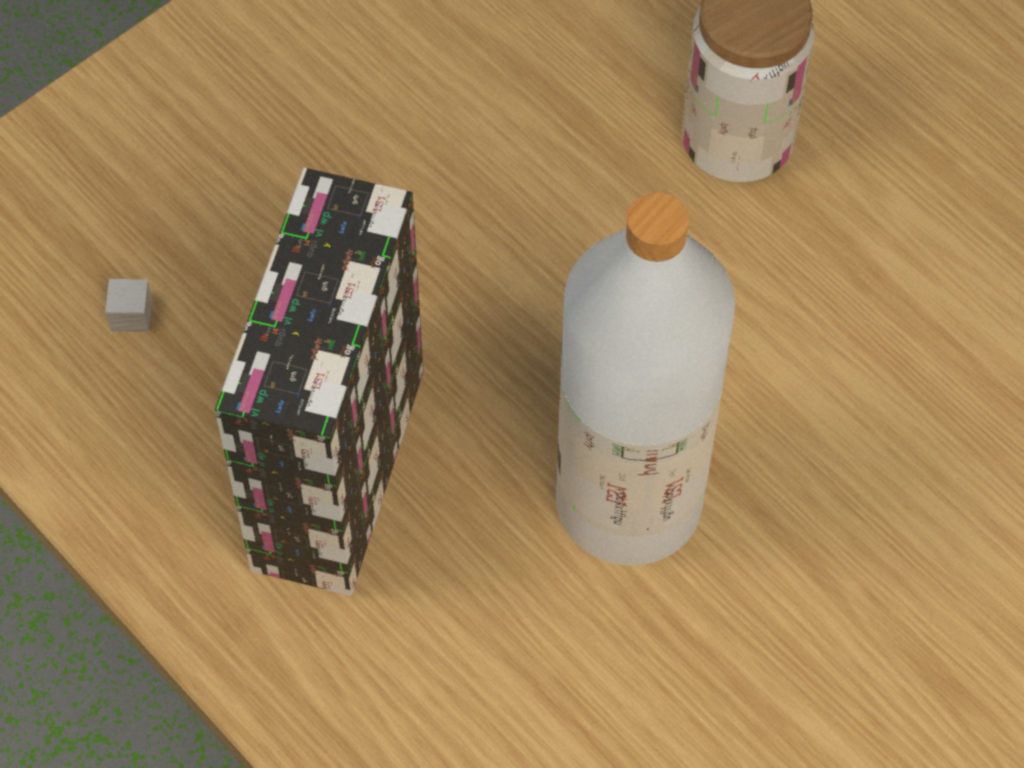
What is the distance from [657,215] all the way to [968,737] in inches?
15.55

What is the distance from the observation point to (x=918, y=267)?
1539 millimetres

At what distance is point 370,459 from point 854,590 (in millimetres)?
295

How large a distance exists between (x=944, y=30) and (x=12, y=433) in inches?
26.14

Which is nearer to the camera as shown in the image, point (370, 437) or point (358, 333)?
point (358, 333)

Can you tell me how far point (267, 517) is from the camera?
1.362 metres

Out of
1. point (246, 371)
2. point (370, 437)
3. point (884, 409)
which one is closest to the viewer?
point (246, 371)

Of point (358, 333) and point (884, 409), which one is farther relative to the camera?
point (884, 409)

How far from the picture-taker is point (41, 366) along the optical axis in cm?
150.4

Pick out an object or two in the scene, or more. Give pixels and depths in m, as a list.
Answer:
- block (129,305): 1.497 m
- bottle (641,385): 1.246 m

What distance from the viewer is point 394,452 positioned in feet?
4.799

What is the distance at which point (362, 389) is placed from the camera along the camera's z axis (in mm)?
1312

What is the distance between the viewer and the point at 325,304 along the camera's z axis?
1.288 metres

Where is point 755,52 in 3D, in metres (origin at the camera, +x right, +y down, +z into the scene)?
(0.144, -0.197, 1.450)

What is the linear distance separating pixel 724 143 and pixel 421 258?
8.00 inches

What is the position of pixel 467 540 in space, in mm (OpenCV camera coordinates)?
(-26, 93, 1448)

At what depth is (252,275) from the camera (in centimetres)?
153.5

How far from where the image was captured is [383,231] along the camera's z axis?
1.310 m
